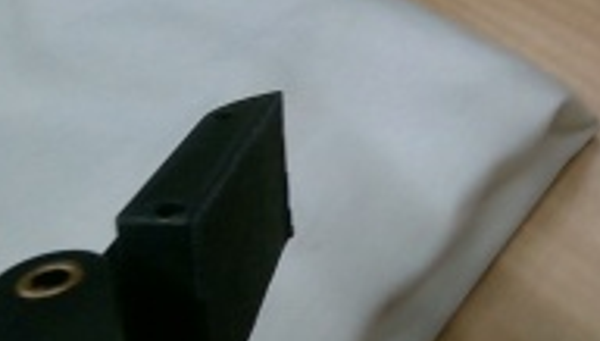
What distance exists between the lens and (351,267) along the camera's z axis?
0.467ft

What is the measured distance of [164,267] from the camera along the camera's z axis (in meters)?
0.072

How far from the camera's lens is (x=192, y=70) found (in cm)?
19.9

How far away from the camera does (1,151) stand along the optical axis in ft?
0.714

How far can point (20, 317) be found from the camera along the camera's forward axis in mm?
67

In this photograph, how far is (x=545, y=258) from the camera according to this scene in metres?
0.142

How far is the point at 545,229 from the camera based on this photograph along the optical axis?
14.6 centimetres

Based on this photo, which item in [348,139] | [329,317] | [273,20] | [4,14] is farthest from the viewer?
[4,14]

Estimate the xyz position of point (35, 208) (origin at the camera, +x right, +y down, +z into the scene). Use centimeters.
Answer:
(-6.8, 0.9, 19.6)

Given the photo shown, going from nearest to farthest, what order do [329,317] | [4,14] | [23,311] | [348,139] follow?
[23,311] → [329,317] → [348,139] → [4,14]

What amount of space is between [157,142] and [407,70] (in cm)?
7.0

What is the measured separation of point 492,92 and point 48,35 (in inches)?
6.25

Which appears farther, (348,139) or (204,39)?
(204,39)

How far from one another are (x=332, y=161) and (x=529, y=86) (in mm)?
48

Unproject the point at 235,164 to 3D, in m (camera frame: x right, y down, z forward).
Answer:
(-0.007, -0.001, 0.082)

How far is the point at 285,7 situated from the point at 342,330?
3.86 inches

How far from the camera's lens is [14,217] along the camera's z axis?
0.649 feet

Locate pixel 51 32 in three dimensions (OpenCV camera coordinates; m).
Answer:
(-0.082, -0.047, 0.242)

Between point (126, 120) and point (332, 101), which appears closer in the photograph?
point (332, 101)

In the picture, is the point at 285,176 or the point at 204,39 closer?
the point at 285,176

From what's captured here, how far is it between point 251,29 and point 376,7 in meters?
0.038

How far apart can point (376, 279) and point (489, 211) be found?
0.096ft

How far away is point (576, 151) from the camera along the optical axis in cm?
15.1
